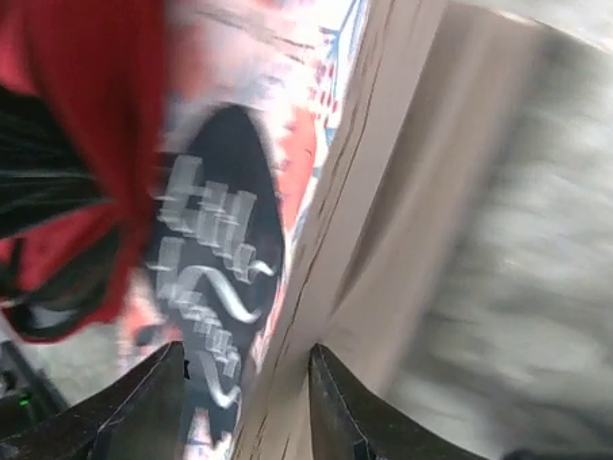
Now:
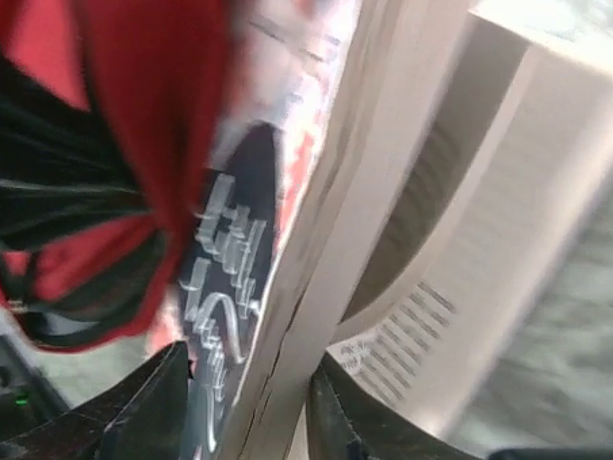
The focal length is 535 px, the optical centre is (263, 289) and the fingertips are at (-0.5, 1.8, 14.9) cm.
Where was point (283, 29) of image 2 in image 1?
[239, 16]
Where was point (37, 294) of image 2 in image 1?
[21, 286]
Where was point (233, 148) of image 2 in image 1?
[195, 130]
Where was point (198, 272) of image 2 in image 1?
[167, 251]
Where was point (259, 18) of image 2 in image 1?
[205, 6]
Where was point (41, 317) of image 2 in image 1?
[27, 310]
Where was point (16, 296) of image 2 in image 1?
[8, 292]
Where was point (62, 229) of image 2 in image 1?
[32, 218]
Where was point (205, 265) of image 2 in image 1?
[177, 244]
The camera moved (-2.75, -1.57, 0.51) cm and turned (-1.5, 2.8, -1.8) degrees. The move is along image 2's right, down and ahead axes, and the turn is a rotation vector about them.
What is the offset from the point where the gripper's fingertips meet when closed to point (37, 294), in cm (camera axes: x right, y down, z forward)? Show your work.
Same point in image 1: (21, 286)
Lens distortion: small
With the camera's turn undone = (21, 286) rotated by (1.5, -2.8, 1.8) degrees = (-11, 264)
Shift in x = -11 - 37 = -48 px
Pixels from centre = -11 - 263 = -274 px
Depth = (focal length · move right - pixels from centre · move ahead) / shift = (535 · (-2.75) - (-274) · 0.51) / (-48) = (-1471.25 - (-139.74)) / (-48) = -1331.51 / (-48) = 27.7 cm
Right of the camera = (x - centre x) · depth / focal length = (37 - 263) · 27.7 / 535 = -11.7 cm
Down from the camera = (y - centre y) · depth / focal length = (294 - 289) · 27.7 / 535 = 0.3 cm
From the fingertips = (right, down, depth) - fingertips = (-11.7, 0.3, 27.7) - (-0.5, 1.8, 14.9) = (-11.2, -1.5, 12.8) cm
Would closing now pinch that exact spot? no
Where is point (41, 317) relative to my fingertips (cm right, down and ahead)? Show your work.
Same point in image 1: (27, 310)
Lens distortion: small
With the camera's turn undone = (27, 310) rotated by (1.5, -2.8, 1.8) degrees = (-5, 288)
Shift in x = -5 - 41 = -46 px
Pixels from centre = -5 - 263 = -268 px
Depth = (focal length · move right - pixels from centre · move ahead) / shift = (535 · (-2.75) - (-268) · 0.51) / (-46) = (-1471.25 - (-136.68)) / (-46) = -1334.57 / (-46) = 29.0 cm
Right of the camera = (x - centre x) · depth / focal length = (41 - 263) · 29.0 / 535 = -12.0 cm
Down from the camera = (y - centre y) · depth / focal length = (317 - 289) · 29.0 / 535 = 1.5 cm
From the fingertips = (right, down, depth) - fingertips = (-12.0, 1.5, 29.0) - (-0.5, 1.8, 14.9) = (-11.5, -0.3, 14.1) cm
Would closing now pinch that exact spot? no
